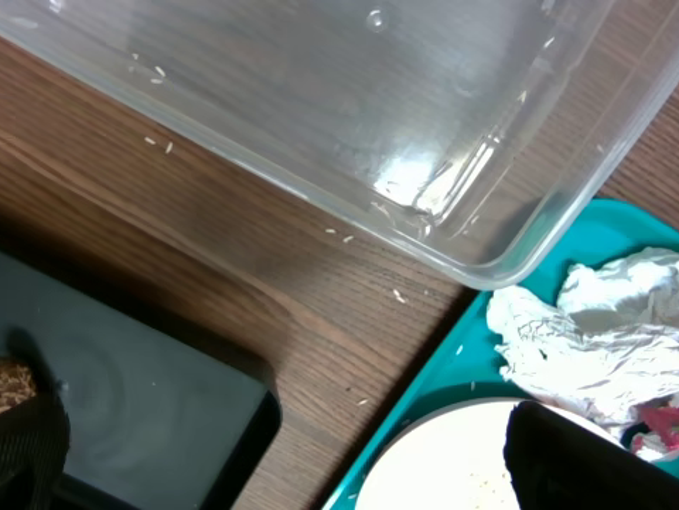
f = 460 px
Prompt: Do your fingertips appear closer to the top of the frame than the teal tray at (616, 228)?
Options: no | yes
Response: no

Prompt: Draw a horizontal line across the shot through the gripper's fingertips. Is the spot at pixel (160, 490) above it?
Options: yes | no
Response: no

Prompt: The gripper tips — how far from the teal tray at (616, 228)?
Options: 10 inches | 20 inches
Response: 10 inches

